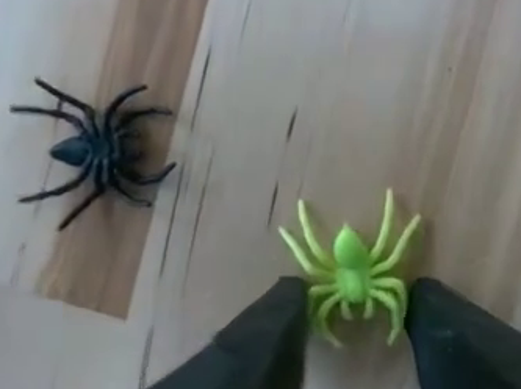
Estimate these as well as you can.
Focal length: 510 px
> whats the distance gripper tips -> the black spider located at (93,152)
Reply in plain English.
The straight-line distance between the gripper tips and the black spider located at (93,152) is 2.5 inches.
